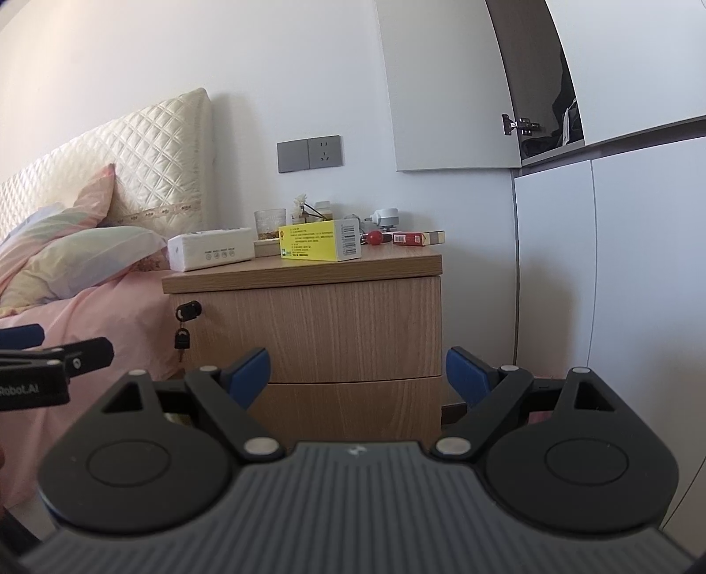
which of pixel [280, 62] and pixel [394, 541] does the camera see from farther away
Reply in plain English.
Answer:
The more distant is pixel [280, 62].
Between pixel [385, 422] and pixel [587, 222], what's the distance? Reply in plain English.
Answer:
I'd say 50.9 centimeters.
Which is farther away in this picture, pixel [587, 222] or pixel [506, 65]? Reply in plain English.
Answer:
The farther one is pixel [506, 65].
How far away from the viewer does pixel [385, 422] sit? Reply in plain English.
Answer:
Maybe 45.3 centimeters.
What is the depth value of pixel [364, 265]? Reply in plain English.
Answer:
40.8 centimeters or so.
